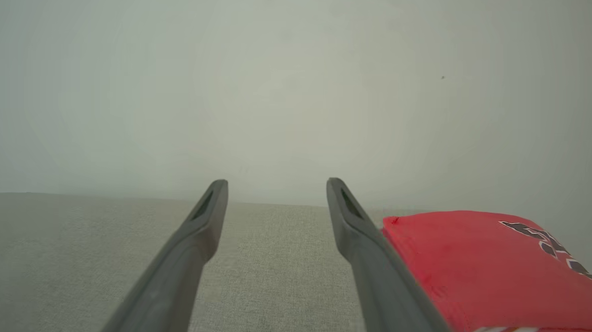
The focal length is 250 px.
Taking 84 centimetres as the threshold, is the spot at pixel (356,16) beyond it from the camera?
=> No
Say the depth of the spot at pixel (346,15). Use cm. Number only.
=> 45.2
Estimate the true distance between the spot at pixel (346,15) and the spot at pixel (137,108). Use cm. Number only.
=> 46.4
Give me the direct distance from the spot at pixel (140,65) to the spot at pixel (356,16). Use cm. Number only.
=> 43.1
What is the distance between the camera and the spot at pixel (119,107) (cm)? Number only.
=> 52.9
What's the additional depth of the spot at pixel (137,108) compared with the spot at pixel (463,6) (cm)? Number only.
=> 9.1
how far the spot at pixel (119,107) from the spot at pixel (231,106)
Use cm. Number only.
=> 25.6
